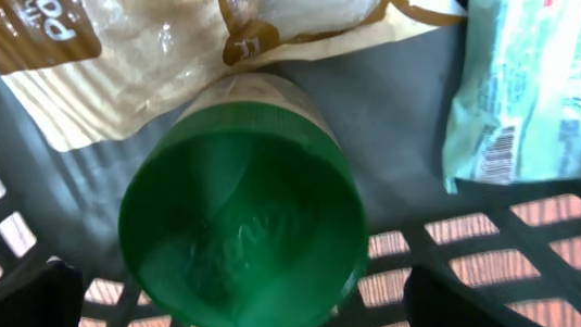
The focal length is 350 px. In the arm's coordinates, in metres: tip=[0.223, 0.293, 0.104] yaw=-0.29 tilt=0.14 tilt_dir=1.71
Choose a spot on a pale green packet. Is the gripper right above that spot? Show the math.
Pale green packet: at (520, 65)
Where the gripper would land: (236, 277)
Gap right in the picture ≈ 0.099 m
Gap up in the picture ≈ 0.053 m
Picture right, in the arm's axes = (cos(yaw), sin(yaw)) = (cos(-0.29), sin(-0.29)) = (0.958, -0.286)
Picture up, in the arm's axes = (-sin(yaw), cos(yaw)) = (0.286, 0.958)
Move = gap right * picture right + gap up * picture up = 0.099 * (0.958, -0.286) + 0.053 * (0.286, 0.958) = (0.110, 0.022) m
Target = tip + move = (0.223, 0.293) + (0.110, 0.022) = (0.333, 0.315) m
Distance to move = sqrt(0.110^2 + 0.022^2) = 0.112 m
Lined up (within 0.02 m)? 0.112 >= 0.02, so no
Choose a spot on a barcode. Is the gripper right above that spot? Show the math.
Barcode: at (500, 154)
Where the gripper would land: (236, 277)
Gap right in the picture ≈ 0.103 m
Gap up in the picture ≈ 0.017 m
Picture right, in the arm's axes = (cos(yaw), sin(yaw)) = (cos(-0.29), sin(-0.29)) = (0.958, -0.286)
Picture up, in the arm's axes = (-sin(yaw), cos(yaw)) = (0.286, 0.958)
Move = gap right * picture right + gap up * picture up = 0.103 * (0.958, -0.286) + 0.017 * (0.286, 0.958) = (0.104, -0.013) m
Target = tip + move = (0.223, 0.293) + (0.104, -0.013) = (0.327, 0.280) m
Distance to move = sqrt(0.104^2 + (-0.013)^2) = 0.105 m
Lined up (within 0.02 m)? 0.105 >= 0.02, so no
